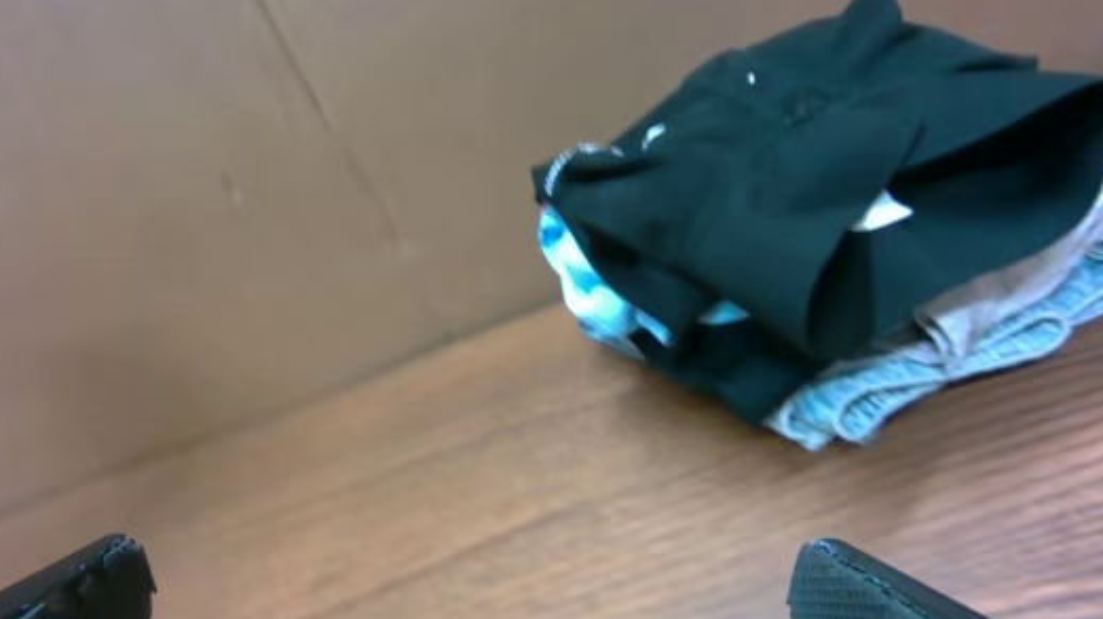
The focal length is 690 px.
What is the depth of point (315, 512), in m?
0.529
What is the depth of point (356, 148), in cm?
56.1
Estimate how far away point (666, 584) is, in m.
0.341
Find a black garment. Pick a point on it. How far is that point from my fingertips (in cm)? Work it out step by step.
Where the fingertips would meet: pixel (467, 574), depth ~ 9.5 cm
Black garment: pixel (829, 115), depth ~ 32.7 cm
Forward = object depth - fingertip depth = 32.7 - 9.5 = 23.2 cm
Right of the fingertips ~ 17.3 cm
Down from the fingertips ~ -13.4 cm
Straight-line distance = sqrt(forward**2 + right**2 + down**2) = sqrt(23.2**2 + 17.3**2 + (-13.4)**2) = 31.9 cm
